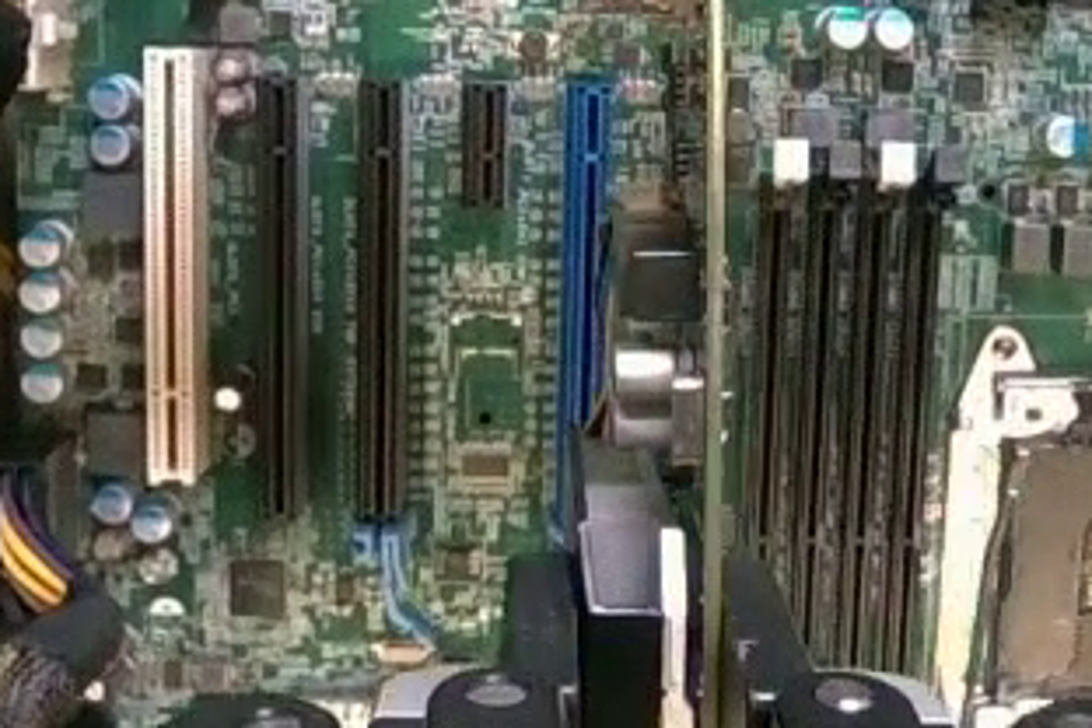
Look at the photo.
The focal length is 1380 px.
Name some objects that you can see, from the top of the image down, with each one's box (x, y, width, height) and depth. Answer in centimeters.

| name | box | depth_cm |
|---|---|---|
| white PCI slot | [144, 49, 66, 437] | 26.5 |
| blue PCIe slot | [553, 77, 63, 459] | 27.3 |
| black PCIe slot | [252, 77, 60, 441] | 27.4 |
| black PCIe slot | [354, 80, 56, 442] | 27.2 |
| black RAM slot | [458, 80, 50, 130] | 27.1 |
| black PCIe slot | [746, 182, 56, 388] | 27.7 |
| black PCIe slot | [788, 182, 52, 480] | 28.3 |

